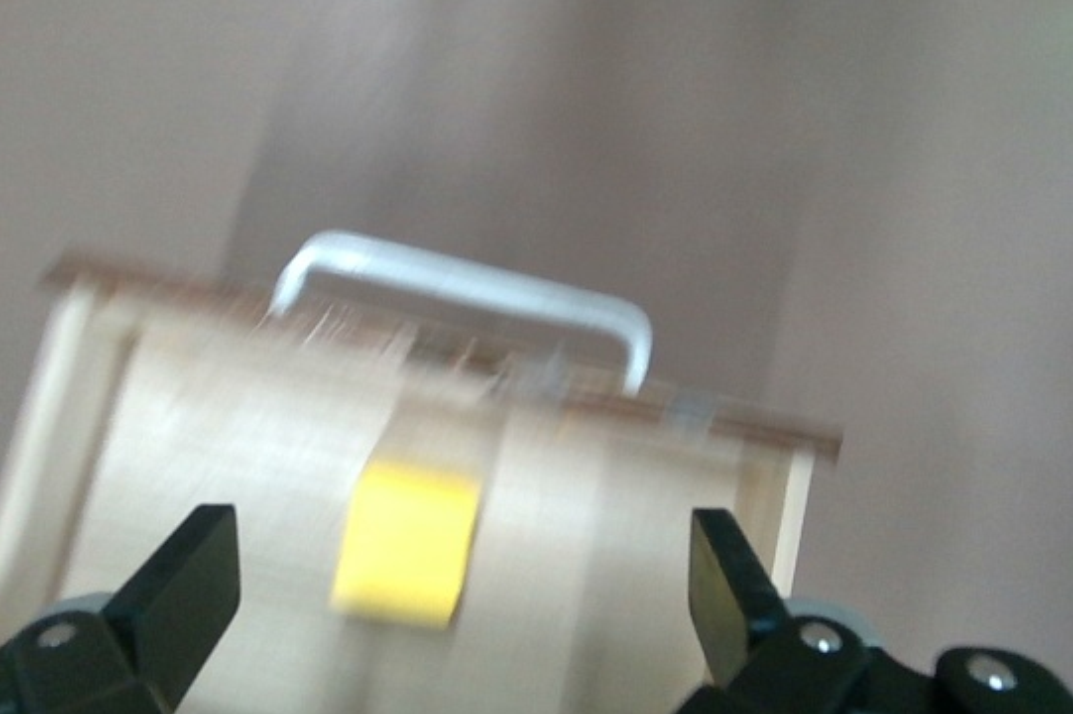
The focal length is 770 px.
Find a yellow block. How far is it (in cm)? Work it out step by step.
Pixel: (411, 518)
Opposite edges: (391, 619), (421, 467)
Size in the image = √((421 - 391)² + (619 - 467)²) = 155 px
Real size ≈ 6.6 cm
Depth = focal length × real size / size in the image = 770 × 6.6 / 155 = 32.8 cm
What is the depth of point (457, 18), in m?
0.505
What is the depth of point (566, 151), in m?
0.508
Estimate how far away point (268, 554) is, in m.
0.336
